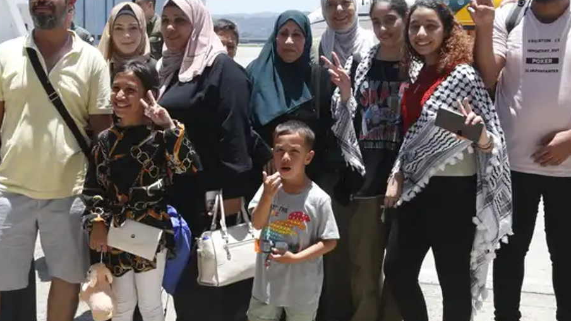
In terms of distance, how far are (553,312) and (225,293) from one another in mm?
2080

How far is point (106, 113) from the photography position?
333 centimetres

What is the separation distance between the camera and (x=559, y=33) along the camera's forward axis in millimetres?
3397

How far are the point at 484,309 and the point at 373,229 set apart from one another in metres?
1.12

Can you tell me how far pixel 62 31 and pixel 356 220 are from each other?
5.83 ft

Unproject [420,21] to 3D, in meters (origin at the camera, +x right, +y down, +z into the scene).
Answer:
(0.60, -0.62, 3.29)

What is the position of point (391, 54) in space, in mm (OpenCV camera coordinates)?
(520, -526, 3636)

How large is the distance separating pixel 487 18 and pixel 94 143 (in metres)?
1.83

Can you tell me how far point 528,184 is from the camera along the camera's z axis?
3507mm

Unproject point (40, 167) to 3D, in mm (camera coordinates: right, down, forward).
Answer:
(-1104, 33, 3215)

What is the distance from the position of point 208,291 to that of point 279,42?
1.27 metres

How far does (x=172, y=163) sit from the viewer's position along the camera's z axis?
3.13 m

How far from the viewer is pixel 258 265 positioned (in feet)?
10.5

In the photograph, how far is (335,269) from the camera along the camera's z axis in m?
4.17

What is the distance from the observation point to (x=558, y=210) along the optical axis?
3.48m

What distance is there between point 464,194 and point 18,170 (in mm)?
1998

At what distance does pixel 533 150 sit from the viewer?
345 centimetres

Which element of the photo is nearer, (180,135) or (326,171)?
(180,135)

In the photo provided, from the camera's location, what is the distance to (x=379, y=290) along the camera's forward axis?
3.88m
